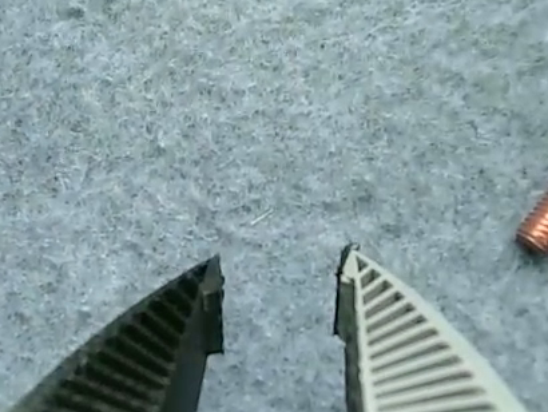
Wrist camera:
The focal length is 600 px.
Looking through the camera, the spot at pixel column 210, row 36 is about 0.162 m away.
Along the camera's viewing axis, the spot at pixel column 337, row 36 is 0.157 m out.
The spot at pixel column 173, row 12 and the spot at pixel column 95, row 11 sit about 0.023 m from each other.
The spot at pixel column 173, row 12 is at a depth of 0.165 m.
